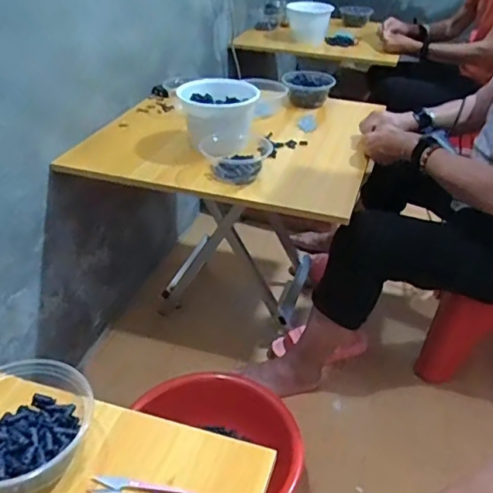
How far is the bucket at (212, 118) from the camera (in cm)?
110.0
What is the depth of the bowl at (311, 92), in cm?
132.8
